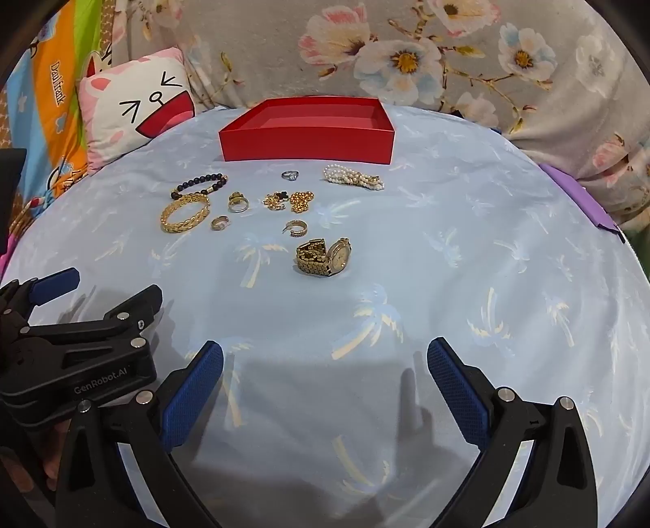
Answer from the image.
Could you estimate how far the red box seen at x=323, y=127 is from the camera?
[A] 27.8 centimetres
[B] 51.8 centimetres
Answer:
[A] 27.8 centimetres
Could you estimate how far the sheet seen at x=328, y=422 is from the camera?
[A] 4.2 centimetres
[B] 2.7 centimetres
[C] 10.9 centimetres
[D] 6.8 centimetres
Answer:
[C] 10.9 centimetres
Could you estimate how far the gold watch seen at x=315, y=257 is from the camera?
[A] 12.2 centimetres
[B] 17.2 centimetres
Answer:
[B] 17.2 centimetres
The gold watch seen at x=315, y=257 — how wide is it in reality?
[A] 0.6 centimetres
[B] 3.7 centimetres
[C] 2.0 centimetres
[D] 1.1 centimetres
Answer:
[B] 3.7 centimetres
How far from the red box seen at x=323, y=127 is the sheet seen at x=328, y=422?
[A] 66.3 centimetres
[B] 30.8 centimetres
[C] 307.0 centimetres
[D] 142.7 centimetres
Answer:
[B] 30.8 centimetres
